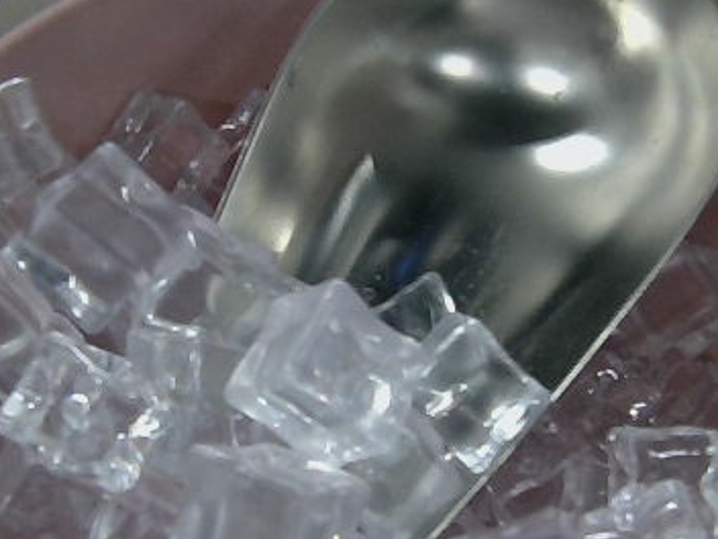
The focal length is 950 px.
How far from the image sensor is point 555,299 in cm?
20.4

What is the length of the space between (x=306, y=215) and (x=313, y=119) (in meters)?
0.023

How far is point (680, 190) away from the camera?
20.2 centimetres

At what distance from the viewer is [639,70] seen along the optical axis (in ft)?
0.689

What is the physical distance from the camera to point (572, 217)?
20.8cm

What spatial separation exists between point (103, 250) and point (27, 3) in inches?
8.09

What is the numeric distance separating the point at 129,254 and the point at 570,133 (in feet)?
0.325

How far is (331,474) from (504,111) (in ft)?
0.294

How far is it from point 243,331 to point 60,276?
1.58 inches

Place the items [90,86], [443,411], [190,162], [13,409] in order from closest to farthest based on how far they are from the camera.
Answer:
[13,409] < [443,411] < [90,86] < [190,162]

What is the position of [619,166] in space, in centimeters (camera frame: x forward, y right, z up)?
(20.8, 5.6, 2.2)

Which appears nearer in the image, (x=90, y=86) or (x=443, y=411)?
(x=443, y=411)

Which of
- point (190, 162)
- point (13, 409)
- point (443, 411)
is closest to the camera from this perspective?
point (13, 409)

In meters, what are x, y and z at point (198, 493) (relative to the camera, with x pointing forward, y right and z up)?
(0.176, -0.030, -0.042)

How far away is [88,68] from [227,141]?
41 mm

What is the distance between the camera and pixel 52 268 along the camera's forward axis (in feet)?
0.649

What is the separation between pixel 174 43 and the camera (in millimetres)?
230

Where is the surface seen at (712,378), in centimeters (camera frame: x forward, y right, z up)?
(22.0, 8.2, -2.5)

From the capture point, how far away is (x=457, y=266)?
0.209 m

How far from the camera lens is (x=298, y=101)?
0.224 m

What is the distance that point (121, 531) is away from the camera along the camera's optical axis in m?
0.174

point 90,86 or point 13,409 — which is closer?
point 13,409
